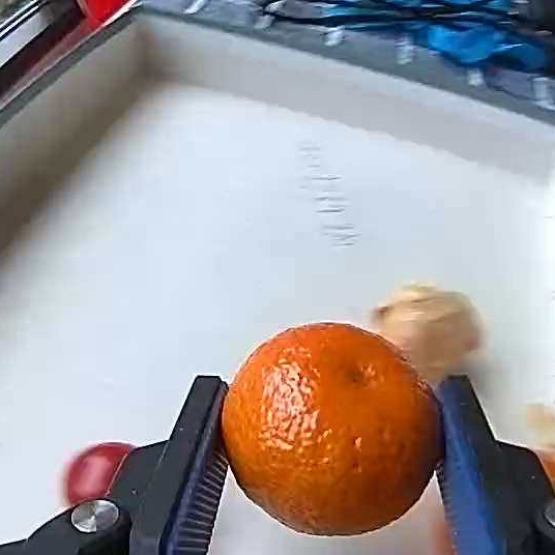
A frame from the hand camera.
If the red tomato @ (88, 474) gets towed away from the middle of the image, which side goes first, right or left?

left

From the camera's viewpoint, should the mandarin @ (330, 422) be moved left or right to close the sideways gap to the red tomato @ (88, 474)?

left

